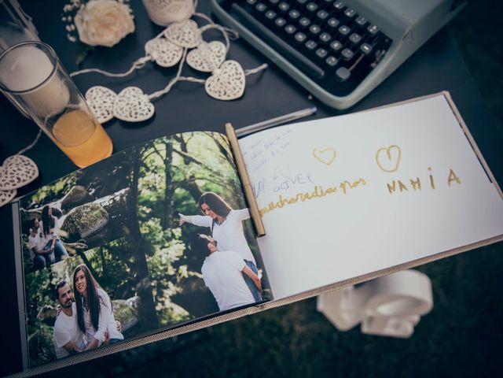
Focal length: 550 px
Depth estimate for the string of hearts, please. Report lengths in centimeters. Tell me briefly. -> I'd say 76.5 cm.
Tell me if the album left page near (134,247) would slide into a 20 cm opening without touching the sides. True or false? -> false
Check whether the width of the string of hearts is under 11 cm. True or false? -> true
